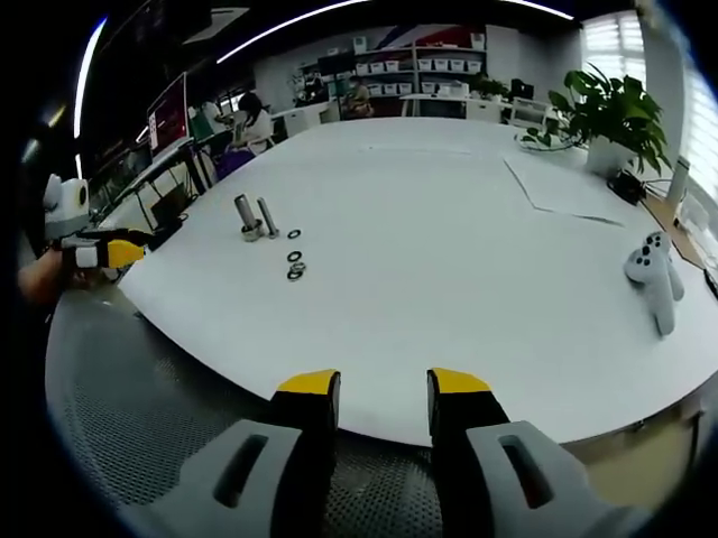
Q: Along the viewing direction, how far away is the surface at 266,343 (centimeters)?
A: 19.0
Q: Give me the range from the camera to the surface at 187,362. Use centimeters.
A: 17.7
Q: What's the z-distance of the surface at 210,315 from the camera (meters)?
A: 0.221
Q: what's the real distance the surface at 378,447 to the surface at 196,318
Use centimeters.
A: 24.1
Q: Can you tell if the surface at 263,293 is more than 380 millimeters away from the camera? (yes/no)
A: No
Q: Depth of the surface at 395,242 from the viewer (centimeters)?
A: 27.0
